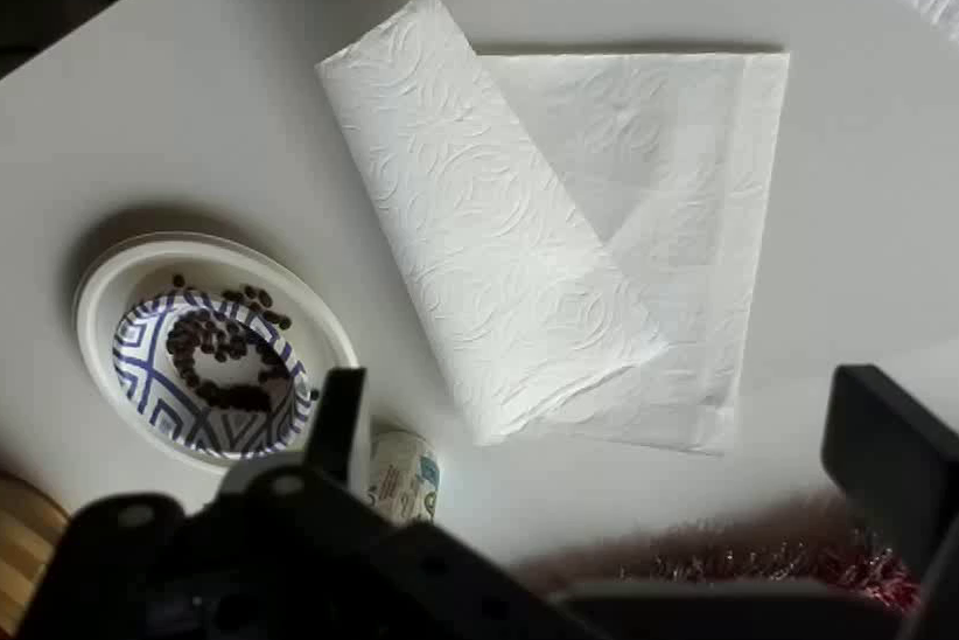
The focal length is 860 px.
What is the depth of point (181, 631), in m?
0.11
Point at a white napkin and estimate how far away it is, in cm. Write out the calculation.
Pixel: (567, 172)
Edges: (496, 442), (554, 56)
Apparent size = sqrt((554 - 496)^2 + (442 - 56)^2) = 390 px
Actual size: about 25.1 cm
Depth = focal length * actual size / apparent size = 860 * 25.1 / 390 = 55.3 cm
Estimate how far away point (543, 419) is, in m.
0.62
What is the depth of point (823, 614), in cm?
9.2
